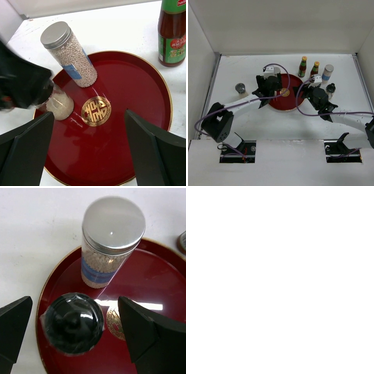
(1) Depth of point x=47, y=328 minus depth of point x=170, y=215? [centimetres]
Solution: -19.5 centimetres
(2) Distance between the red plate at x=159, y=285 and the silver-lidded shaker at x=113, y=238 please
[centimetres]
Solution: 19.2 centimetres
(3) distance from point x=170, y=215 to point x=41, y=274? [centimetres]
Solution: 30.2 centimetres
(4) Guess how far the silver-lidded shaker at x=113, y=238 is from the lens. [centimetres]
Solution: 13.7 centimetres
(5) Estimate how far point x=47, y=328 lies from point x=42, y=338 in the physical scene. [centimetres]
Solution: 9.9 centimetres
